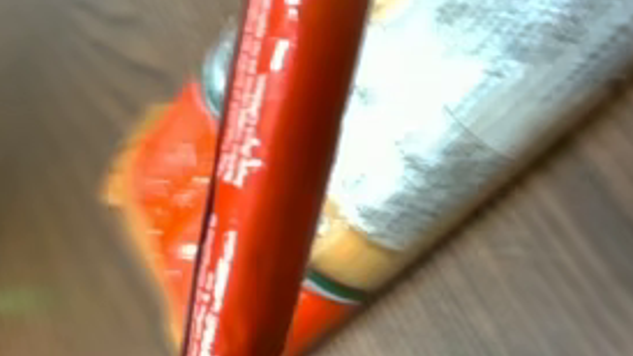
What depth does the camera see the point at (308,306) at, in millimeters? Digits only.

183

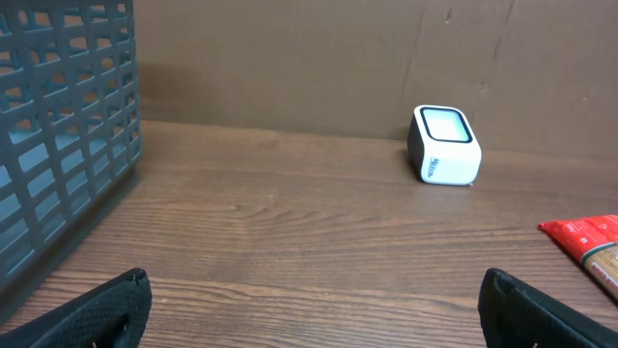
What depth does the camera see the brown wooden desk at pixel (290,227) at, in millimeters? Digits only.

370

